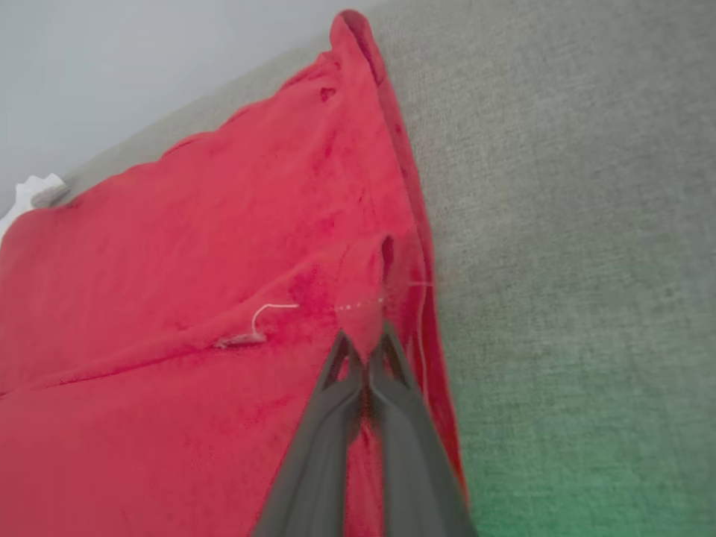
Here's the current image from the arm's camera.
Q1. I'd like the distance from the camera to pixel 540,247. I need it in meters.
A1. ~0.122 m.

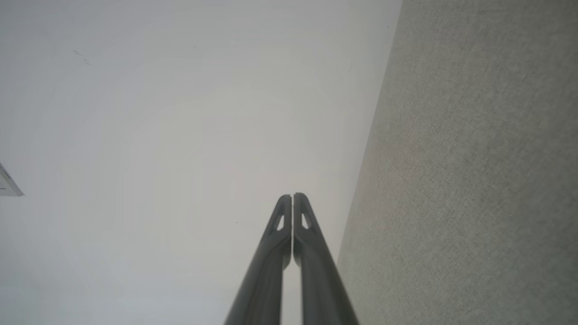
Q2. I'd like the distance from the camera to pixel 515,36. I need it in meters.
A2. ~0.130 m.

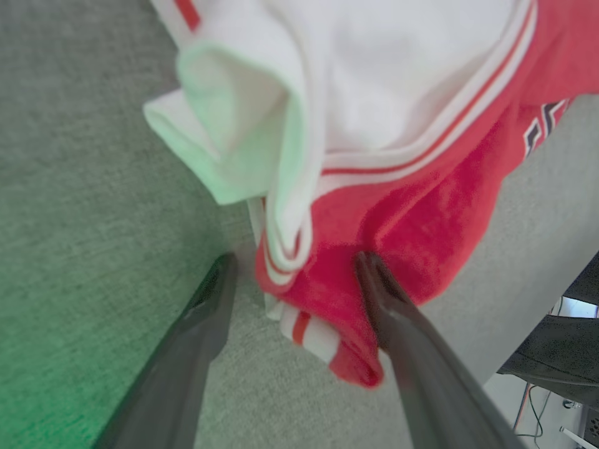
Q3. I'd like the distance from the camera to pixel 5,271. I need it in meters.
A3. ~0.064 m.

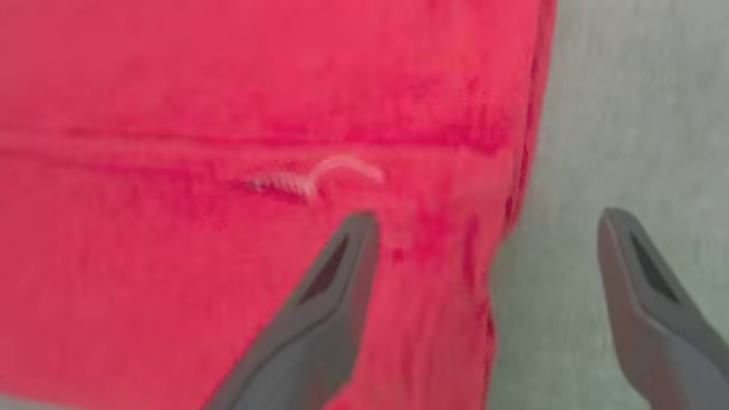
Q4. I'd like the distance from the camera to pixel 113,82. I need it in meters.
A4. ~0.204 m.

